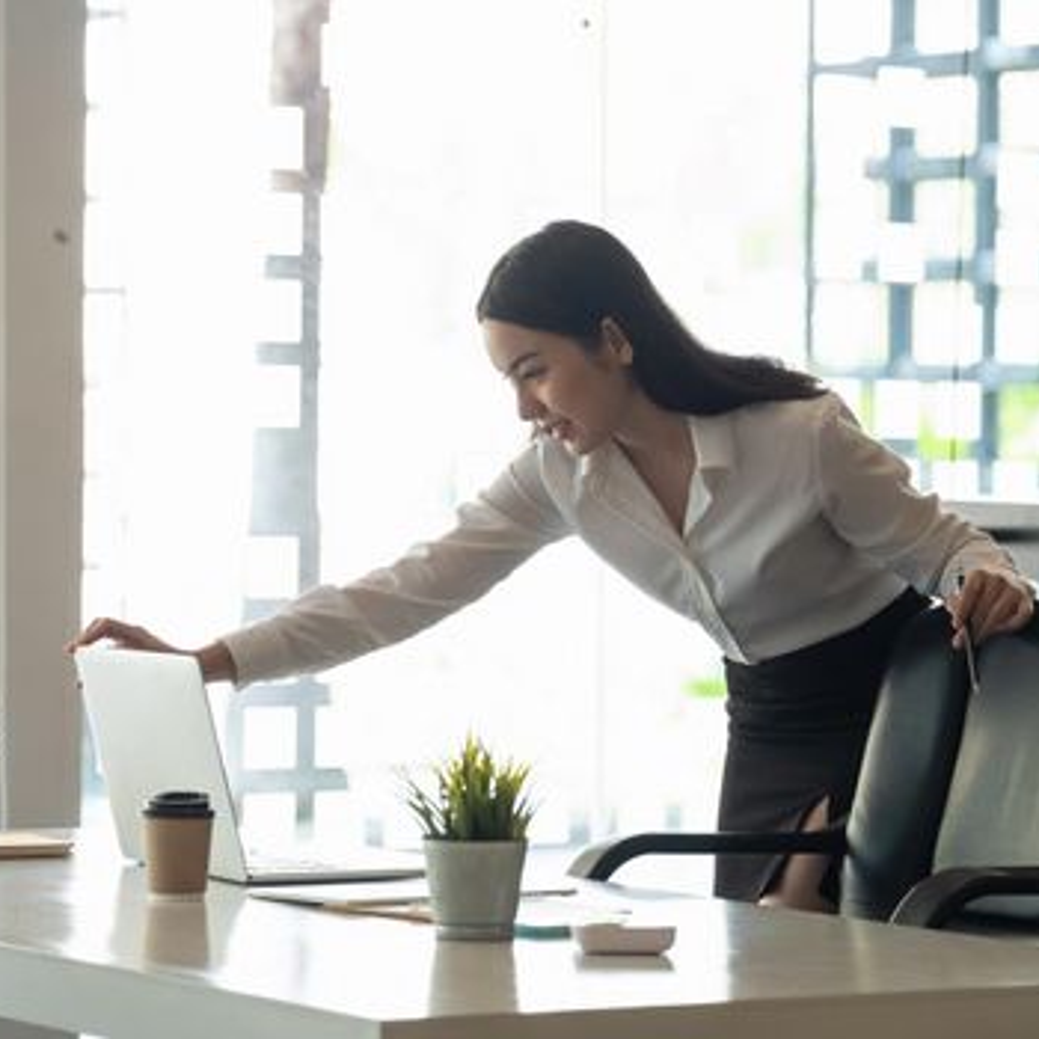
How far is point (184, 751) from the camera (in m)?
4.404
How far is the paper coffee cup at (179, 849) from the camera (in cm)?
399.0
